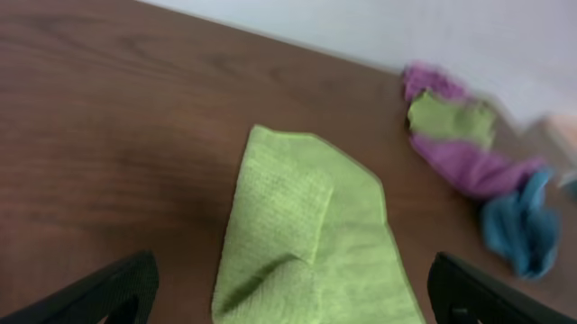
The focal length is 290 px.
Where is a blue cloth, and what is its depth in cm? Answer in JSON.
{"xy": [519, 224], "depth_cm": 45.2}
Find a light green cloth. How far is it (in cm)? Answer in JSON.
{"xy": [311, 271], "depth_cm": 28.3}
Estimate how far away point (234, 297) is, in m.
0.252
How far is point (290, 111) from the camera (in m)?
0.432
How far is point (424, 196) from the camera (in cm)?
46.1
